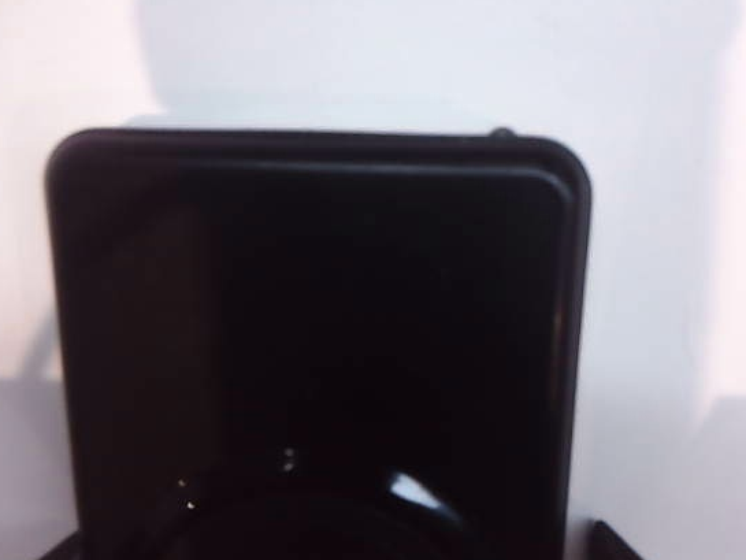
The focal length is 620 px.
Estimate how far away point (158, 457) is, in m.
0.088
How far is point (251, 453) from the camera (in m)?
0.086
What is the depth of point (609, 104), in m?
0.083
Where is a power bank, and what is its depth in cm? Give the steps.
Location: (314, 371)
Opposite edges: (64, 372), (576, 378)
Size in pixels = sqrt((576 - 64)^2 + (378 - 372)^2) = 512 px
Physical size: about 7.0 cm
Distance = focal length * physical size / size in pixels = 620 * 7.0 / 512 = 8.5 cm
